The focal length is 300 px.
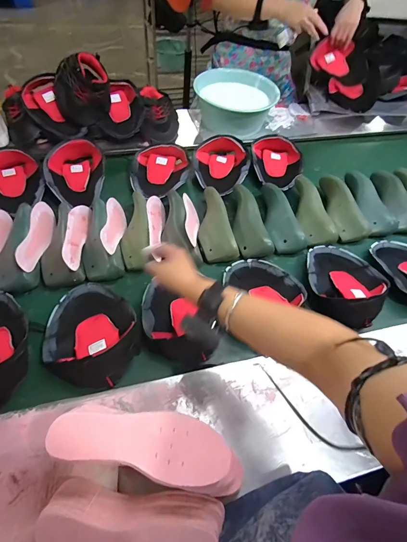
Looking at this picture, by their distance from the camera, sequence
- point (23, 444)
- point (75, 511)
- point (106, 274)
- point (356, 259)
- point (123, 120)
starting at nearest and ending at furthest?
point (75, 511) → point (23, 444) → point (106, 274) → point (356, 259) → point (123, 120)

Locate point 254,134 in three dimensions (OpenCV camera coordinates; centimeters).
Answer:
(20.2, -53.9, 119.1)

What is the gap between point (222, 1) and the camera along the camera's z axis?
3.507 feet

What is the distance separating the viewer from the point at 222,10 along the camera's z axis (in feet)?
3.684

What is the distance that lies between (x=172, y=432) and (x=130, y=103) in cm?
103.4

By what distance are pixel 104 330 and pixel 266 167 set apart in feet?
2.512

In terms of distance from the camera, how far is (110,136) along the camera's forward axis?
1025 millimetres

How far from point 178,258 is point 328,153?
1074 millimetres

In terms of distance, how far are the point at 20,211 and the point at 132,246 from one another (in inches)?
12.28

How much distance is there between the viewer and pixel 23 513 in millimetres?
451

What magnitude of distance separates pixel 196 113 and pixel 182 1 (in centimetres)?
100.5

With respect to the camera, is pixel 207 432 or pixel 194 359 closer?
pixel 207 432

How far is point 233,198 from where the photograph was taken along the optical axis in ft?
3.112

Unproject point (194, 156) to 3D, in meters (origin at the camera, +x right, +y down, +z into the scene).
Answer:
(-0.032, -0.386, 1.014)

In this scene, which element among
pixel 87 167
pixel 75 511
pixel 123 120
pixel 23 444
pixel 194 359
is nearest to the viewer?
pixel 75 511

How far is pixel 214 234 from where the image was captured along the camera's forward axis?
0.800m

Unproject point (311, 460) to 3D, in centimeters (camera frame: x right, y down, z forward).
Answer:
(19.1, 33.6, 53.4)

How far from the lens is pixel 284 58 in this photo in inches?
49.45

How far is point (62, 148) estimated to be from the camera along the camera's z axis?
909mm

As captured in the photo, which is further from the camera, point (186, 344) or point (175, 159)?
point (175, 159)

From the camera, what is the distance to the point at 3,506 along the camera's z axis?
0.455m

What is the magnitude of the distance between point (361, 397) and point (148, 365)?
45.2 centimetres
